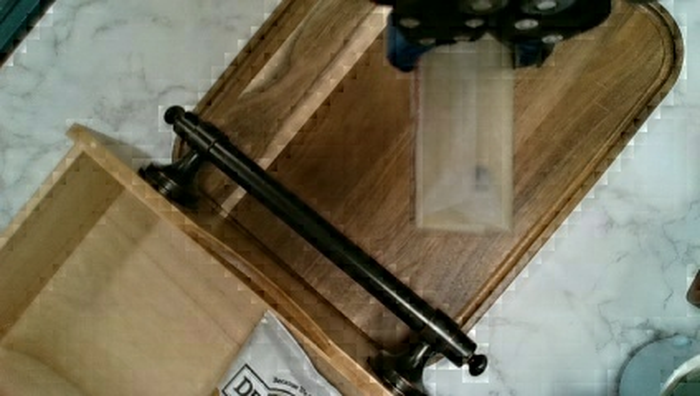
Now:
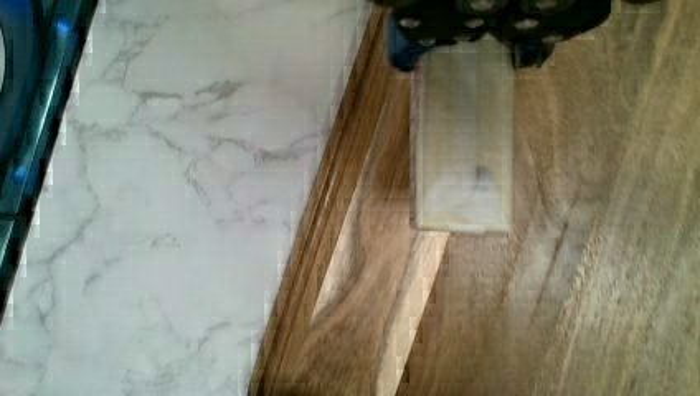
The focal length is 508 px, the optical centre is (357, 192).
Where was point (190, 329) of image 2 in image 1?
[157, 82]
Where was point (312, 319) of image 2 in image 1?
[240, 96]
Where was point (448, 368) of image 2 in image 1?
[313, 152]
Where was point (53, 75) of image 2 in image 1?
out of view
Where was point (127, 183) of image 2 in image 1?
out of view
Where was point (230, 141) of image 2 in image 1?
out of view
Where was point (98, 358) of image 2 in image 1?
[86, 81]
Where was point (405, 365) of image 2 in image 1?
[288, 142]
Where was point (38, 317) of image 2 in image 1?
[55, 41]
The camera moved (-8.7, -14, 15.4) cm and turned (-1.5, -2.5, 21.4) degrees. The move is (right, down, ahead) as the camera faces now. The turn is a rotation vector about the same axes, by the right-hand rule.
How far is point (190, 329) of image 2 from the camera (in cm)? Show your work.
Match in image 1: (157, 82)
Lens distortion: small
Without the rotation = (157, 82) rotated by (1.5, 2.5, -21.4) degrees = (153, 146)
Parallax in y = 146 - 329 = -183 px
Pixels from centre = 146 - 192 = -46 px
Depth = (focal length * move down - pixels from centre * move ahead) / parallax = (508 * (-14) - (-46) * 15.4) / (-183) = (-7112 - (-708.4)) / (-183) = -6403.6 / (-183) = 35.0 cm
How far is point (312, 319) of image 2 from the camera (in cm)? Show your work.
Match in image 1: (240, 96)
Lens distortion: small
Without the rotation = (240, 96) rotated by (1.5, 2.5, -21.4) degrees = (233, 129)
Parallax in y = 129 - 319 = -190 px
Pixels from centre = 129 - 192 = -63 px
Depth = (focal length * move down - pixels from centre * move ahead) / parallax = (508 * (-14) - (-63) * 15.4) / (-190) = (-7112 - (-970.2)) / (-190) = -6141.8 / (-190) = 32.3 cm
